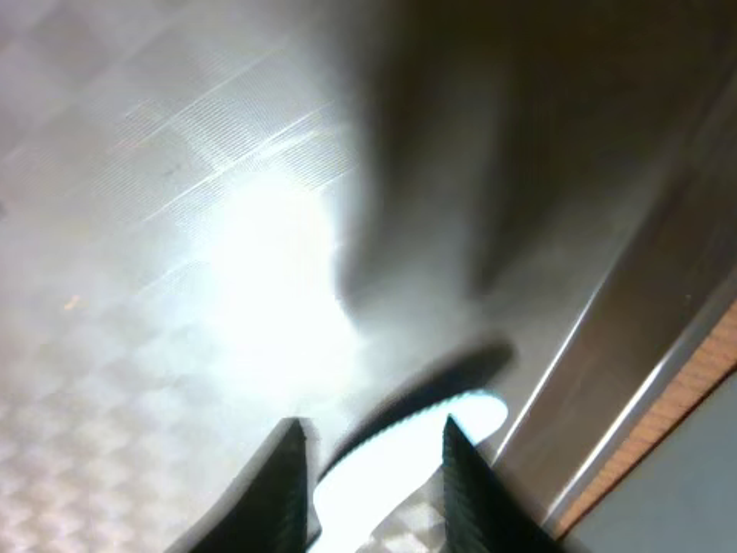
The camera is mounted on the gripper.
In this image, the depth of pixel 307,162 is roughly 3.8 inches.
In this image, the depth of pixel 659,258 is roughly 3.9 inches.
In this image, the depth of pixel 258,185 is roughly 3.9 inches.
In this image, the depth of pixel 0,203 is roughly 4.2 inches.
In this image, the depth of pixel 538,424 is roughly 4.9 inches.
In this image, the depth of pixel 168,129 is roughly 3.7 inches.
